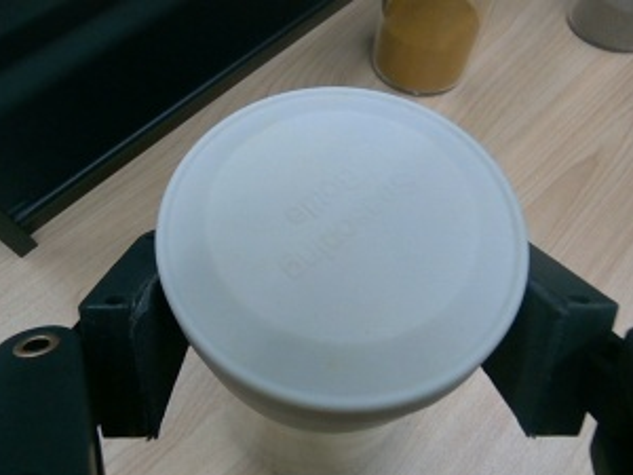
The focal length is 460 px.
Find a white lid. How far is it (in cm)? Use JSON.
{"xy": [342, 241], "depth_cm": 8.2}
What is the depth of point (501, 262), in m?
0.080
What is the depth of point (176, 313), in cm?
7.7
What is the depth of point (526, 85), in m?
0.306
